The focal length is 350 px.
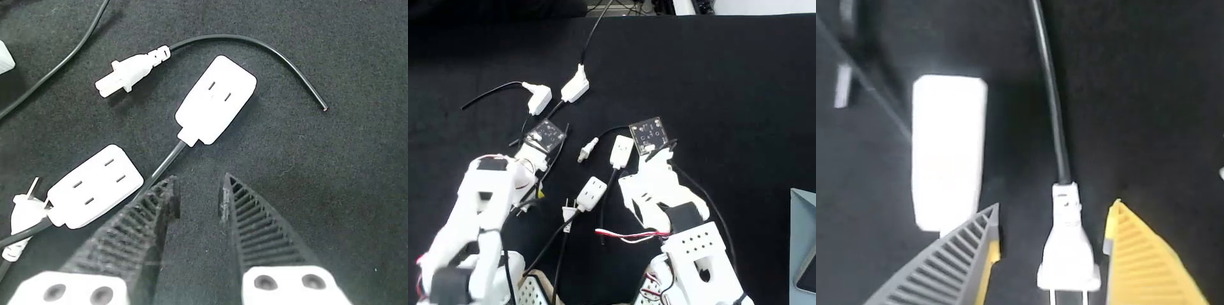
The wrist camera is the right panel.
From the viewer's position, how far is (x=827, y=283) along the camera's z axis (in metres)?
0.164

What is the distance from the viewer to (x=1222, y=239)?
0.129 m

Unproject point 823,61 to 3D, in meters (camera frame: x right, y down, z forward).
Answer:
(-0.077, -0.036, 0.140)

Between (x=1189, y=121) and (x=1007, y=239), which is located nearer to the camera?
(x=1189, y=121)

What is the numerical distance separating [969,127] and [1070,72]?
0.043 m

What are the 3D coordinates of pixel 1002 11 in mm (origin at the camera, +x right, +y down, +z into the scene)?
(-6, -50, 125)

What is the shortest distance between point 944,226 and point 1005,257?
39mm

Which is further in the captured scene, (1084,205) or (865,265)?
(865,265)

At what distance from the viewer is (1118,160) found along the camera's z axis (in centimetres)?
12.9

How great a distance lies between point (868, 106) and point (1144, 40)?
107 mm

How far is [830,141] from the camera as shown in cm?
14.7

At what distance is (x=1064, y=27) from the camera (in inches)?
4.83

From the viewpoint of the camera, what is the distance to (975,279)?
0.098m

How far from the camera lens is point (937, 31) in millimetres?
130

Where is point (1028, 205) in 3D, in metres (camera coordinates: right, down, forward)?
(0.004, 0.021, 0.139)

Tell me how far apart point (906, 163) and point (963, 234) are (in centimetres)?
4.9

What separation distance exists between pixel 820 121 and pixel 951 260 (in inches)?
3.55

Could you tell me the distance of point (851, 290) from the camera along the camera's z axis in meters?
0.162

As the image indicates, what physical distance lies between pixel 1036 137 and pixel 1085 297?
0.224ft

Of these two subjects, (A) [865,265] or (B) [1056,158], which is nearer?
(B) [1056,158]

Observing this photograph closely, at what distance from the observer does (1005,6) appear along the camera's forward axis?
0.125 m
